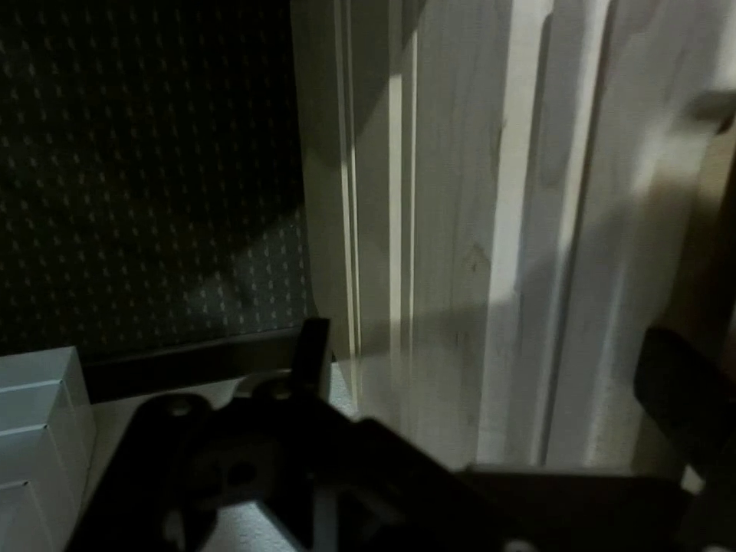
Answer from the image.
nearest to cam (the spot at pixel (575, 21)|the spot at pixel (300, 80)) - the spot at pixel (575, 21)
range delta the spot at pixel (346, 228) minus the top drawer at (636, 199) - 0.37 m
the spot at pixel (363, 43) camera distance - 0.37 m
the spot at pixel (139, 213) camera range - 0.81 m
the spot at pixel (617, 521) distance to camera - 0.08 m
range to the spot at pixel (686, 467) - 0.16 m
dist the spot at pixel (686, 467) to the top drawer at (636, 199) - 0.08 m
